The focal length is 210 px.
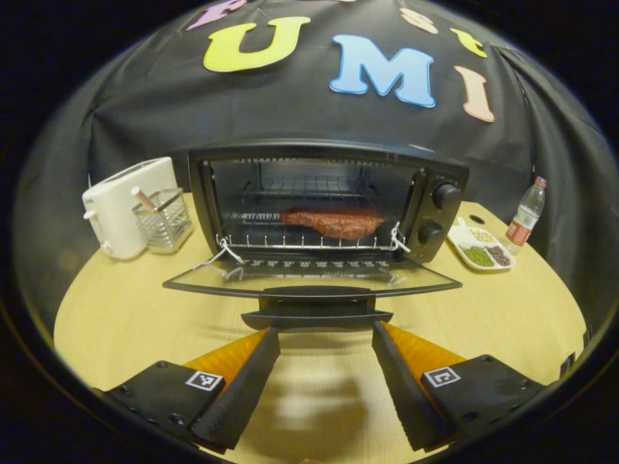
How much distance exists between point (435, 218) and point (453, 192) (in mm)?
56

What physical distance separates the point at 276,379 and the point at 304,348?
0.056m

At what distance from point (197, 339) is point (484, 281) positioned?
497mm

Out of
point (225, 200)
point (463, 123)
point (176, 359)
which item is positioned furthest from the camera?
point (463, 123)

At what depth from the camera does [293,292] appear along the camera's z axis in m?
0.159

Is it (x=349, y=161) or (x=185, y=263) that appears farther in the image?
(x=185, y=263)

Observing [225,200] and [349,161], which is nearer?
[349,161]

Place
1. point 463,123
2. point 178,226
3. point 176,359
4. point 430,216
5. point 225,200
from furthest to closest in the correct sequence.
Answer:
point 463,123 > point 178,226 > point 225,200 > point 430,216 > point 176,359

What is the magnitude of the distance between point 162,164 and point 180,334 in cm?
42.8

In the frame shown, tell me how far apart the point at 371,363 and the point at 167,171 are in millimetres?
600

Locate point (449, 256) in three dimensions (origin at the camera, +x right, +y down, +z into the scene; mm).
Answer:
(291, 56, 356)

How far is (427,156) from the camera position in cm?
21.0

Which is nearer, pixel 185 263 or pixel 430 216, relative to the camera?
pixel 430 216

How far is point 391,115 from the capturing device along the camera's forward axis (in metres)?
0.511

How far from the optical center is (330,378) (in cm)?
17.1

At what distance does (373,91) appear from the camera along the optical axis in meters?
0.473

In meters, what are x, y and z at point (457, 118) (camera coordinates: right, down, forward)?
(0.516, -0.463, 0.482)

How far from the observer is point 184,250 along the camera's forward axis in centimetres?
37.6

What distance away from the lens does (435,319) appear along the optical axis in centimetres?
23.2

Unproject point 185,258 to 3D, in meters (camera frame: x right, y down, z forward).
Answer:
(-0.248, 0.057, 0.355)

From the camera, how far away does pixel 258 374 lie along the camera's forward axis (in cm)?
8.9

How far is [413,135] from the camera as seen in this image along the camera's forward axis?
1.756ft

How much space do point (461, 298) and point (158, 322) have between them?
19.02 inches
